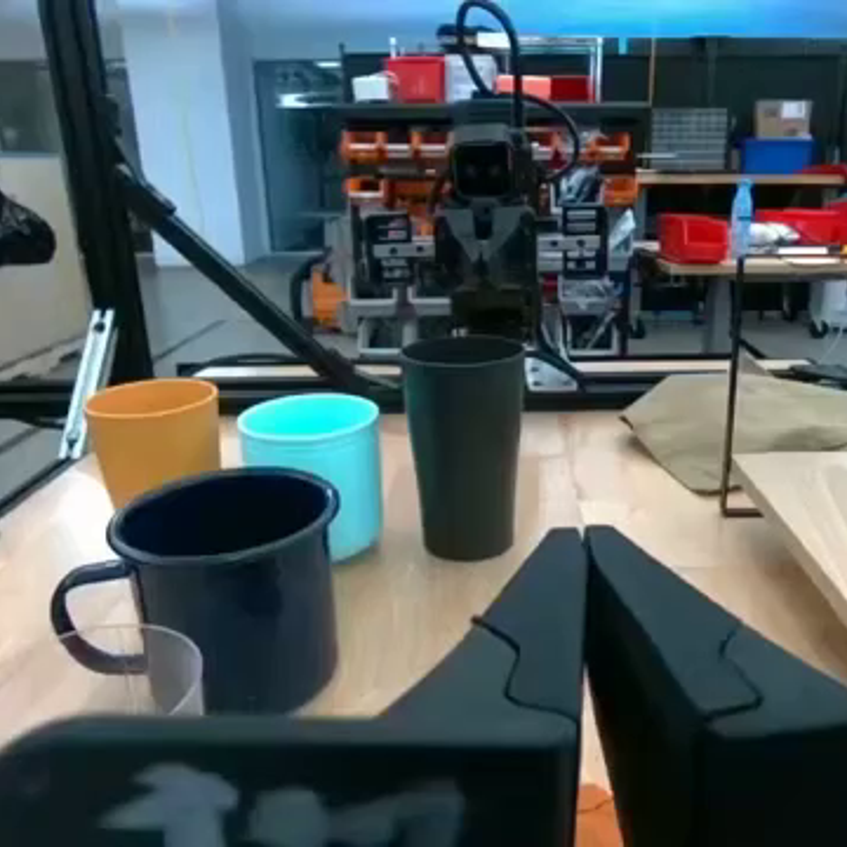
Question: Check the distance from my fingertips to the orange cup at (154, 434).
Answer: About 0.394 metres

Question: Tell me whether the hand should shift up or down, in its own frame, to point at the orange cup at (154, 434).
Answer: Down

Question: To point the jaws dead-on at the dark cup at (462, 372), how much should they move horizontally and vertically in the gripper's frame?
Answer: Left: 0.034 metres; down: 0.065 metres

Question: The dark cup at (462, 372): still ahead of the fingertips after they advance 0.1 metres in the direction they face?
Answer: Yes

